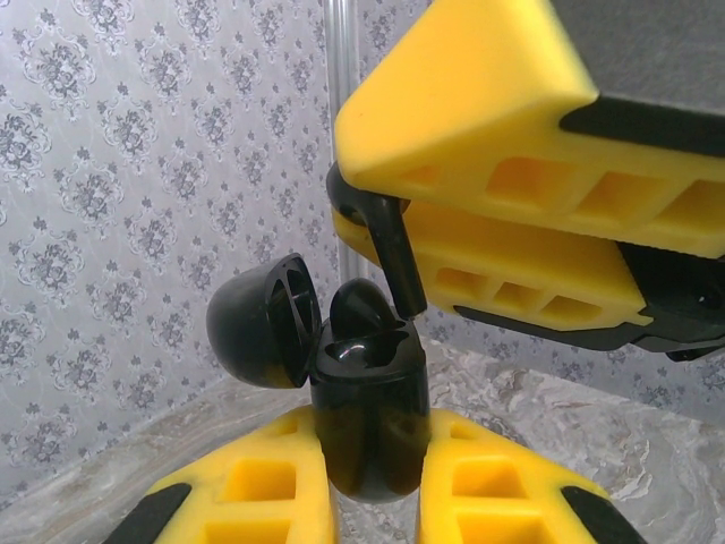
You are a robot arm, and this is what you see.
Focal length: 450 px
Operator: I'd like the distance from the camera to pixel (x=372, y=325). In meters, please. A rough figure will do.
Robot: The depth is 0.08 meters.
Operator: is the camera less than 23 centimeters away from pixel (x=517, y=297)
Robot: Yes.
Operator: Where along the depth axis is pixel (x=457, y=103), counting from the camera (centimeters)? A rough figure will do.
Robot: It's about 6 centimeters away.
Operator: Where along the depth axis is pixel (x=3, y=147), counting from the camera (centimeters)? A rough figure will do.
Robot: About 43 centimeters from the camera.
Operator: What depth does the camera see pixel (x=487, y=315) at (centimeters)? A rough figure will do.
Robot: Depth: 10 centimeters.
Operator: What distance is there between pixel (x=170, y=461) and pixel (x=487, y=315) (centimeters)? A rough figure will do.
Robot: roughly 52 centimeters
